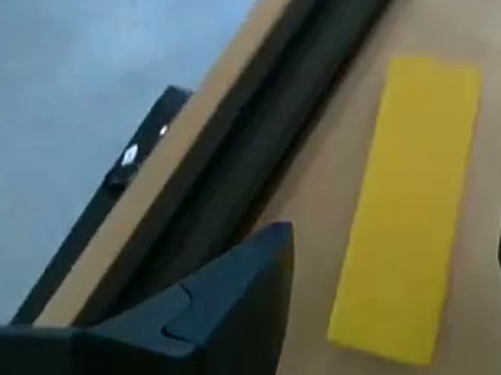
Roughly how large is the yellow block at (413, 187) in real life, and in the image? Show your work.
Physical span ≈ 7.8 cm
Opposite edges: (377, 355), (440, 62)
Span in pixels = √((440 − 377)² + (355 − 62)²) = 300 px
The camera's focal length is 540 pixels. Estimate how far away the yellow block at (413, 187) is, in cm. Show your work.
Distance from the camera = focal length × physical span ÷ span in pixels = 540 × 7.8 ÷ 300 = 14.0 cm
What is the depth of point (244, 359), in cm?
7.2
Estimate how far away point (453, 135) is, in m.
0.141
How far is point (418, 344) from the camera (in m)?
0.128
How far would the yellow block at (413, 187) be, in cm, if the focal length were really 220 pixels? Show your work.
Distance from the camera = focal length × physical span ÷ span in pixels = 220 × 7.8 ÷ 300 = 5.7 cm
